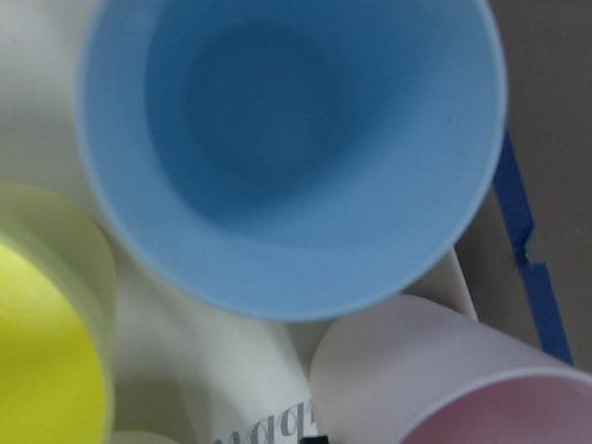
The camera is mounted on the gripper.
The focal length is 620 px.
measured depth of pixel (326, 50)	17 cm
pixel (527, 259) depth (from camera)	22 cm
distance from camera to pixel (58, 262)	12 cm
camera-nearest of pixel (296, 212) and pixel (114, 442)	Pixel (296, 212)
sensor-to-pixel (87, 240) distance	16 cm
camera depth of pixel (458, 346)	15 cm
